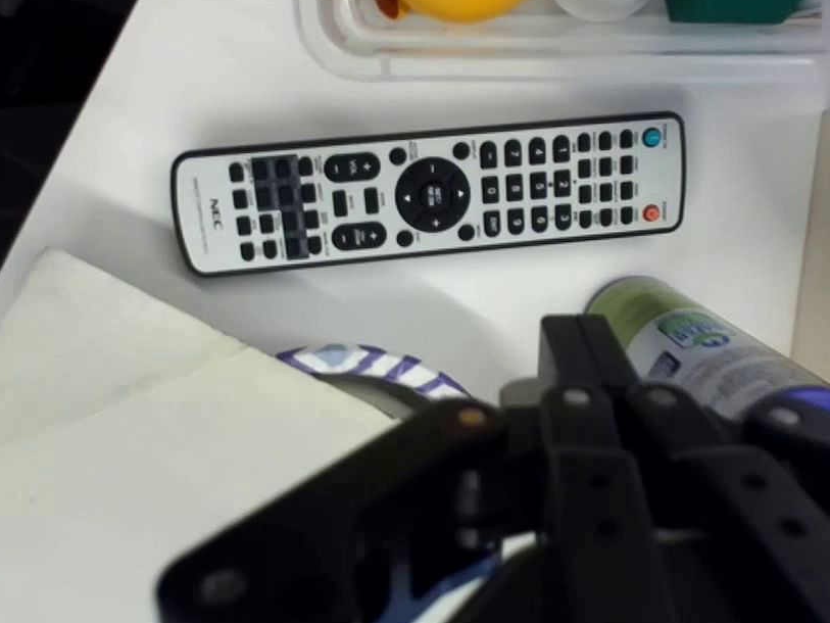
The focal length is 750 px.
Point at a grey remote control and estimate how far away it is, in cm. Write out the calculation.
Location: (400, 195)
Endpoints: (173, 216), (684, 171)
Size in the image = √((684 − 173)² + (216 − 171)²) = 513 px
True size ≈ 21.4 cm
Distance = focal length × true size / size in the image = 750 × 21.4 / 513 = 31.3 cm
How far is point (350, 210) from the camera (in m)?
0.304
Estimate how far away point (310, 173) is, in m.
0.299
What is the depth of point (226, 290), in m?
0.318
